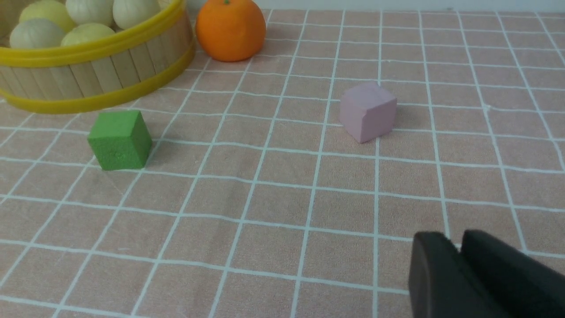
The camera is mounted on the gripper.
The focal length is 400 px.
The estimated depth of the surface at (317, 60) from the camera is 41.9 centimeters.
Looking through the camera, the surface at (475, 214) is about 26.4 centimeters away.
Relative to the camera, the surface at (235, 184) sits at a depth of 29.2 centimeters.
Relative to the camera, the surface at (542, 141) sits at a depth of 31.4 centimeters.
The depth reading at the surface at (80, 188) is 29.3 centimeters.
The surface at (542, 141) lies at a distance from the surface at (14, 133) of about 43.3 centimeters.
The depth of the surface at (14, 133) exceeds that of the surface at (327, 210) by 7.1 centimeters.
